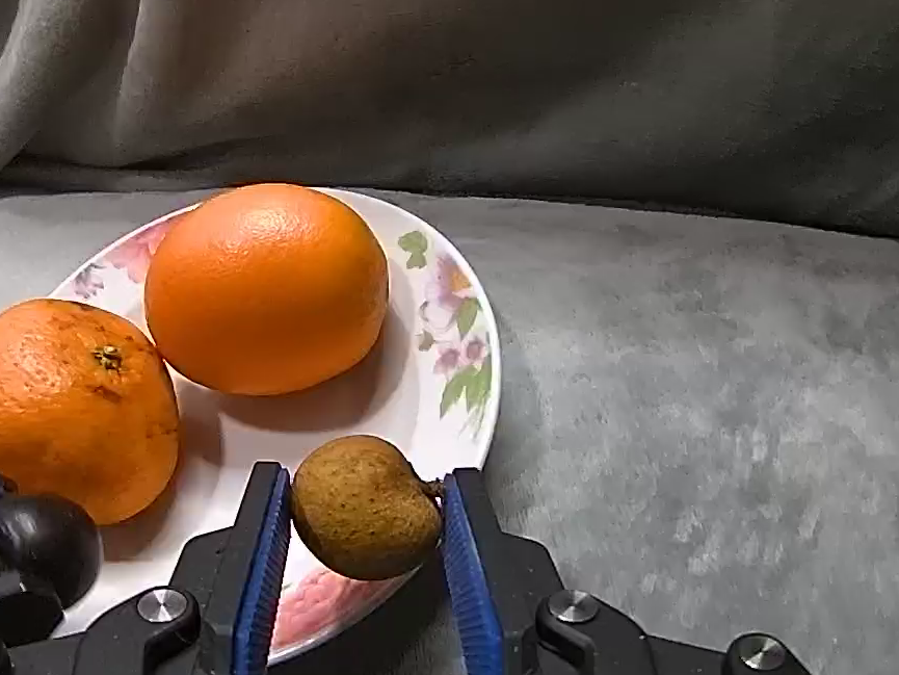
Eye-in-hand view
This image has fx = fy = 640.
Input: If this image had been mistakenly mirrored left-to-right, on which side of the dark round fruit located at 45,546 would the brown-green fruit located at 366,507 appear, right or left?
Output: Left.
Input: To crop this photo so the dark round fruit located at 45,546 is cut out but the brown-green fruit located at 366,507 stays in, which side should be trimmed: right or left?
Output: Left.
